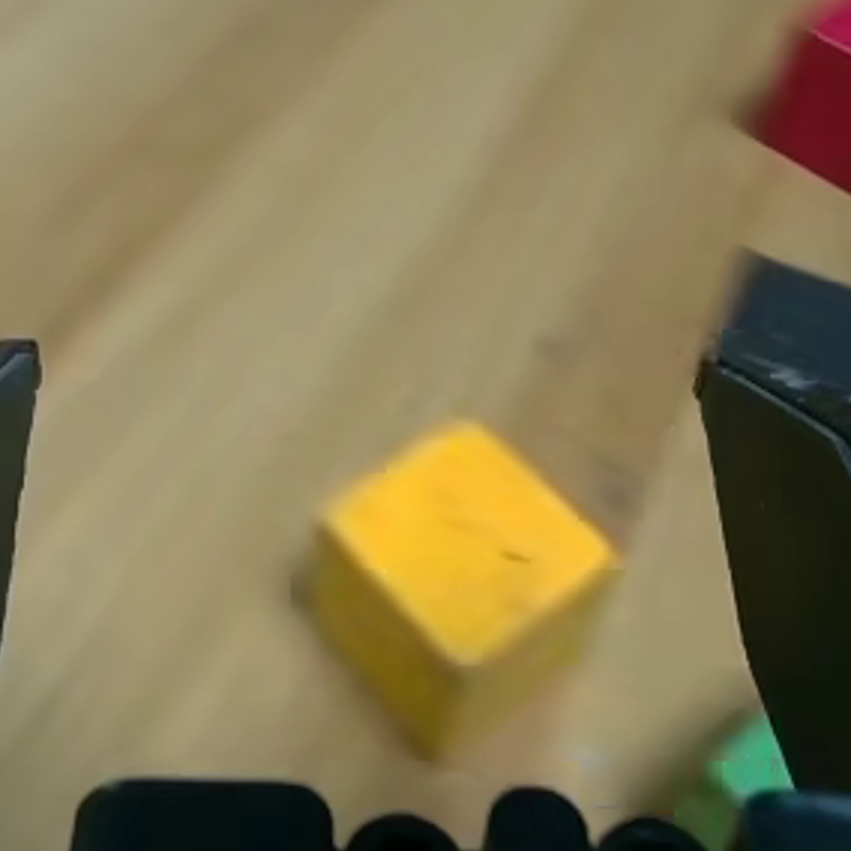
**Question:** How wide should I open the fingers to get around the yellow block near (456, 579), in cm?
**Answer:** roughly 5.2 centimeters

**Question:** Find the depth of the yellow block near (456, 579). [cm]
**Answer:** roughly 20.2 centimeters

